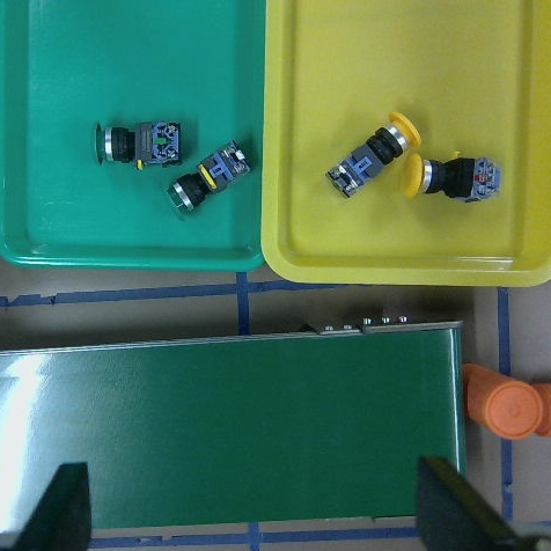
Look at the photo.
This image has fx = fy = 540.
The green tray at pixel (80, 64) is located 44.0 centimeters from the end effector's fingertips.
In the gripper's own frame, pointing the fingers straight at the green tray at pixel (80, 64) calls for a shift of 13.2 centimeters to the left and 21.6 centimeters up.
